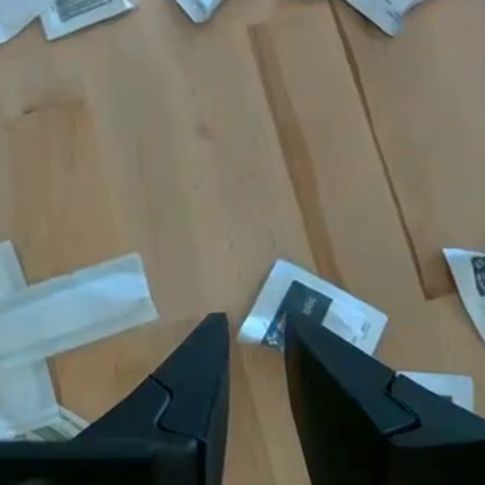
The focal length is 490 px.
[request] Compared with the jaws, is the white square packet at (x=294, y=291) on the left or the right? Use a full sentence.
[reply] Horizontally, the white square packet at (x=294, y=291) is offset from the gripper to the right.
[request] How far in front of the end effector tip, along its axis, is the white square packet at (x=294, y=291)? Use a full sentence.
[reply] The approach depth from the fingertips to the white square packet at (x=294, y=291) is about 111 millimeters.
